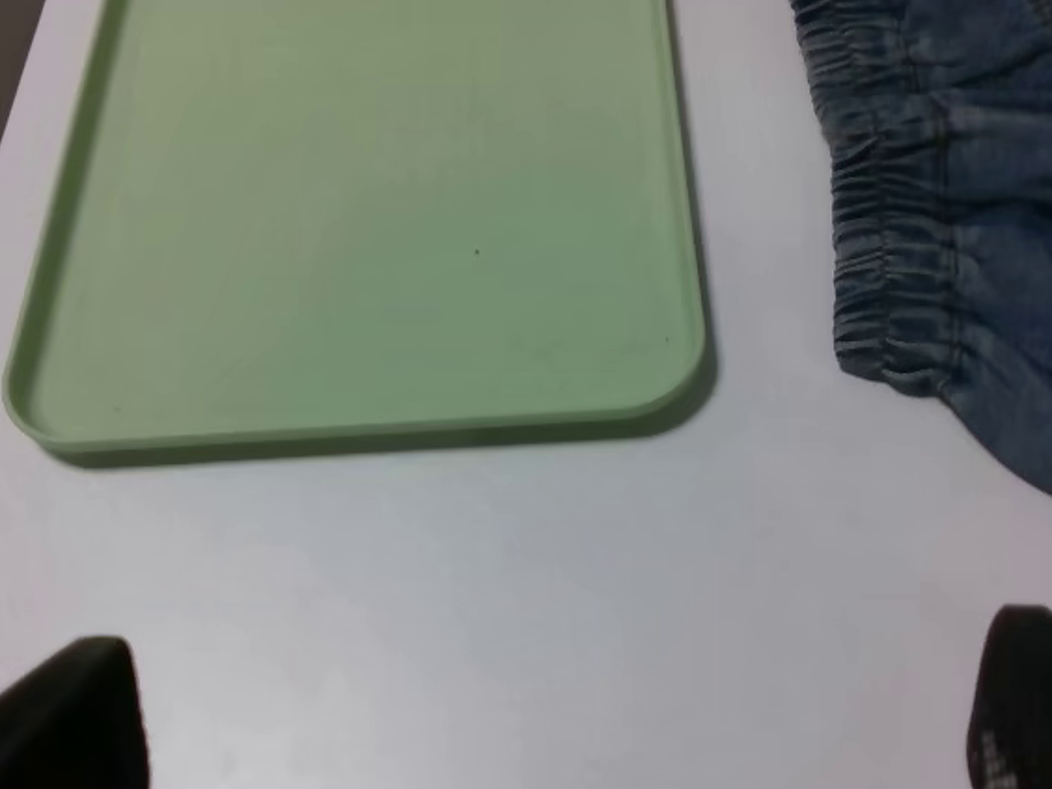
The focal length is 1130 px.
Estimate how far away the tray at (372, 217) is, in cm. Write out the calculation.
True size ~ 25.4 cm
Opposite edges: (49, 221), (694, 221)
Apparent size = 694 - 49 = 645 px
Depth = focal length * true size / apparent size = 1130 * 25.4 / 645 = 44.5 cm
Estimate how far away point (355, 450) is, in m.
0.391
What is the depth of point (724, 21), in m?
0.485
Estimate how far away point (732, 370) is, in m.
0.394
